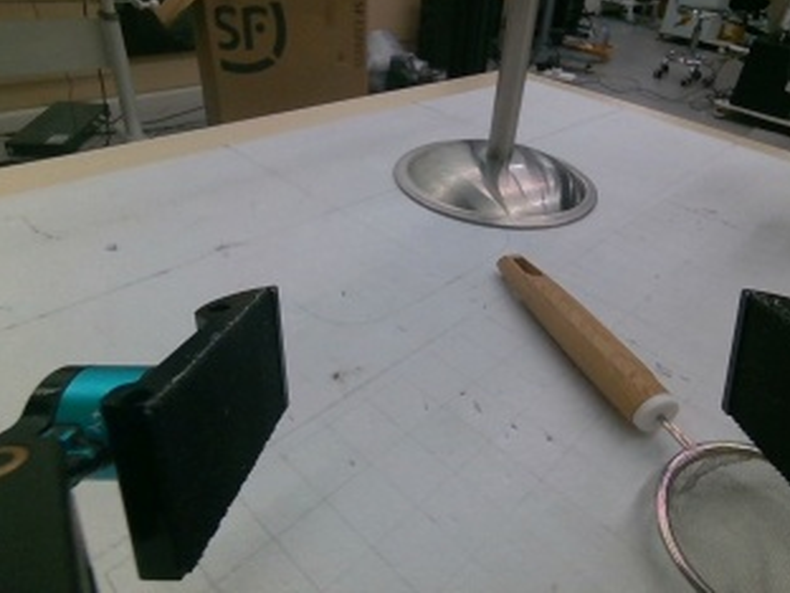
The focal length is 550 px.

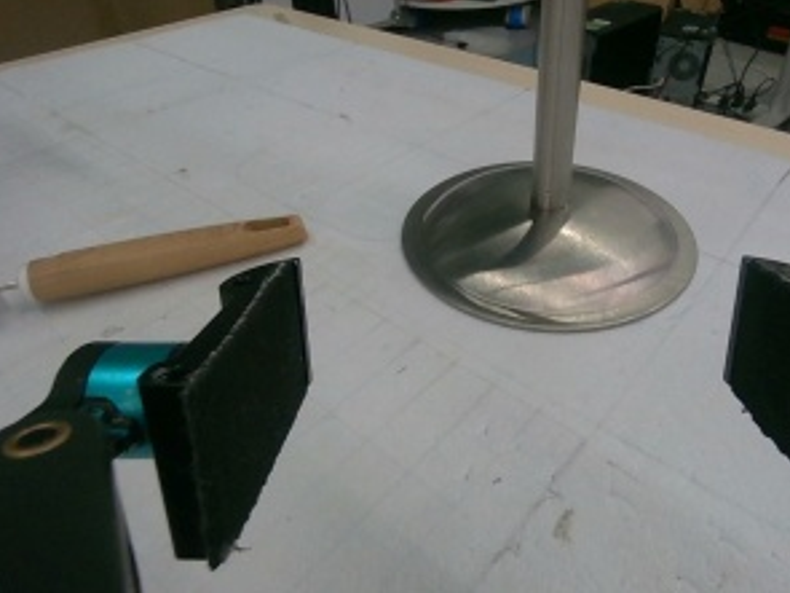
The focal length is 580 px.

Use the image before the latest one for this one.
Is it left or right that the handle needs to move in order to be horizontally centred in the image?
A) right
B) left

B

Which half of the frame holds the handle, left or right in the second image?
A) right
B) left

B

